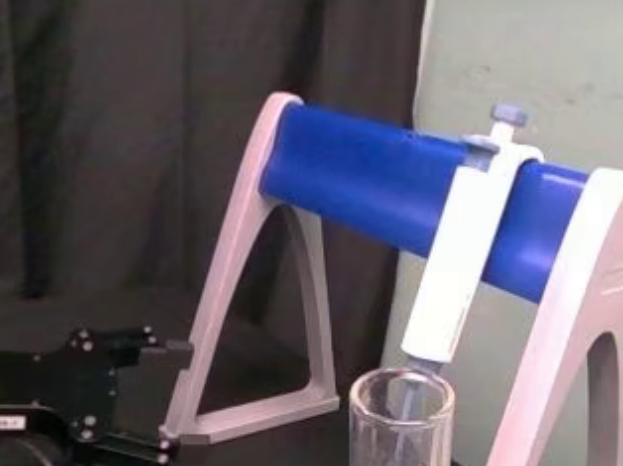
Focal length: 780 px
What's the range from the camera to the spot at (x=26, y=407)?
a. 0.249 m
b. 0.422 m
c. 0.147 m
b
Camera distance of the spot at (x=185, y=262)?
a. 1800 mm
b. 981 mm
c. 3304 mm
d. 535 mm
b
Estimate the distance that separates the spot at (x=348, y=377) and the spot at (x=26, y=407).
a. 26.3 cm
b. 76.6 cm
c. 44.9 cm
b
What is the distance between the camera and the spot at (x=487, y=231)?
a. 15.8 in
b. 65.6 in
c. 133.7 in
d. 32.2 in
a
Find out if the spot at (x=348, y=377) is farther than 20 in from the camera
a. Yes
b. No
a
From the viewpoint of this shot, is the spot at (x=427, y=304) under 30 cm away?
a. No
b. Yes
a
